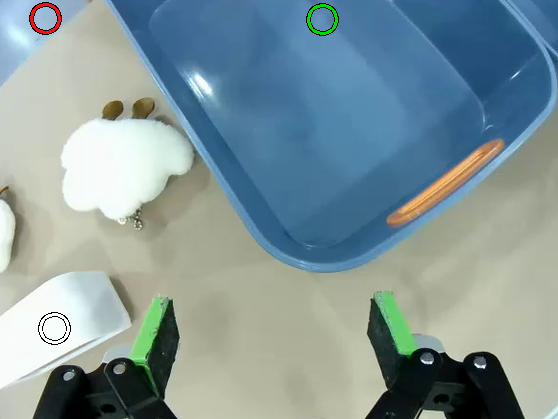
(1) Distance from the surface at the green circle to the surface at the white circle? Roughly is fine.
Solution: 0.30 m
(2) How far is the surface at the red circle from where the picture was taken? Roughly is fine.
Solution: 1.41 m
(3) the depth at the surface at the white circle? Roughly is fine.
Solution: 0.18 m
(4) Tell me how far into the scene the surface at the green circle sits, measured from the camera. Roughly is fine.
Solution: 0.26 m
